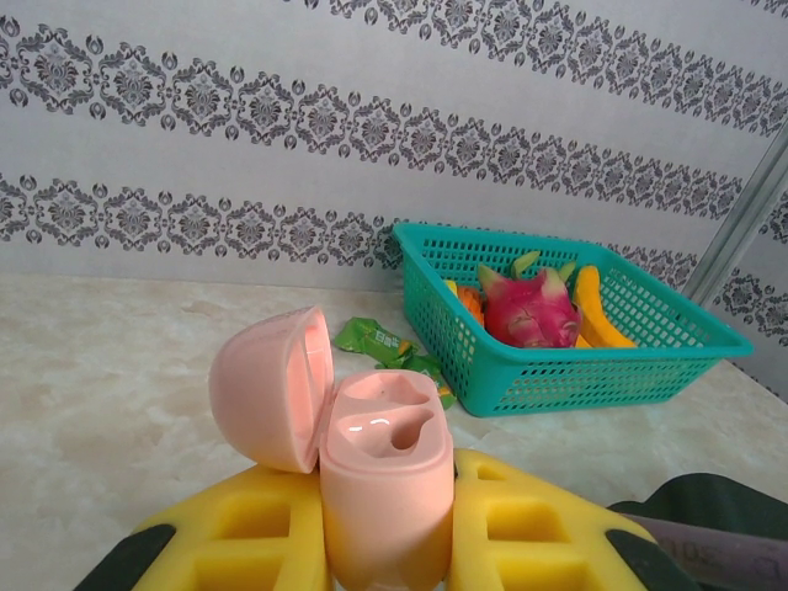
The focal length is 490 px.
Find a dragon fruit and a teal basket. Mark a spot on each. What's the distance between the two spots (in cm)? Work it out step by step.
Dragon fruit: at (532, 313), depth ≈ 50.1 cm
Teal basket: at (496, 378), depth ≈ 42.3 cm
Gap across the image ≈ 7.7 cm
Depth gap = 50.1 − 42.3 = 7.8 cm
Straight-line distance = √(gap across the image² + depth gap²) = √(7.7² + 7.8²) = 11.0 cm
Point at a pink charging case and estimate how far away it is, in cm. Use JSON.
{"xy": [376, 430], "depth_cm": 7.7}
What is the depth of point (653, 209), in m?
0.73
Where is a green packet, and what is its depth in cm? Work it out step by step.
Position in the image: (362, 335)
Edge pixels: (343, 329), (411, 354)
Apparent size = √((411 − 343)² + (354 − 329)²) = 72 px
Real size ≈ 7.8 cm
Distance from the camera = focal length × real size ÷ apparent size = 490 × 7.8 ÷ 72 = 53.1 cm
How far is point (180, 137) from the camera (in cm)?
47.7
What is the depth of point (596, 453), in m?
0.47
